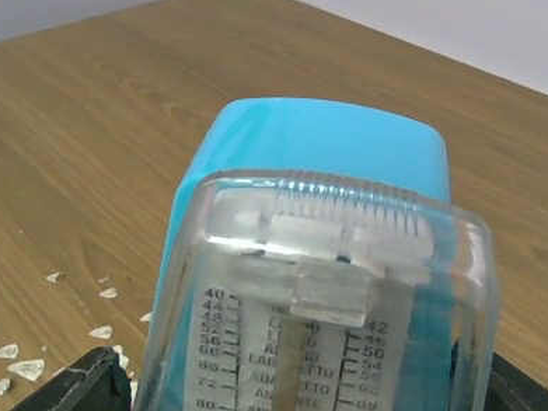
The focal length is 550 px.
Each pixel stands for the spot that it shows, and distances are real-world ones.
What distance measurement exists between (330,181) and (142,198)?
1.063 feet

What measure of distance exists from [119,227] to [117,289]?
0.05 metres

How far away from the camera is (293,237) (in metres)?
0.07

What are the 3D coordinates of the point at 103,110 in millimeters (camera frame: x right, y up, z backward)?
(-146, 82, -469)

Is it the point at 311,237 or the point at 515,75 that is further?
the point at 515,75

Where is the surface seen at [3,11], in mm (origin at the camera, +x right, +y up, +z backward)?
(-299, 214, -603)

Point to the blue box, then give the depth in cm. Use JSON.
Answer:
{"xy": [324, 153], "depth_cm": 7.7}

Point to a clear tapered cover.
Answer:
[311,342]

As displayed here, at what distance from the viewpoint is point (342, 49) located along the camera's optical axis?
1.938 ft

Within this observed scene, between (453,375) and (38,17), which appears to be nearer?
(453,375)

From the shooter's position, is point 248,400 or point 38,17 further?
point 38,17

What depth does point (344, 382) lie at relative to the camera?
0.07 metres

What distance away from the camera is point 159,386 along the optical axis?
0.07 m

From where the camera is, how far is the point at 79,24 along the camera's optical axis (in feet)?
2.01

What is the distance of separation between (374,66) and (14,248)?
0.38 metres

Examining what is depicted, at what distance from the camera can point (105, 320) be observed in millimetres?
298

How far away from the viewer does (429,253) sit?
66mm

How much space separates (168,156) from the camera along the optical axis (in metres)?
0.42

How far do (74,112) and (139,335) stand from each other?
246 millimetres
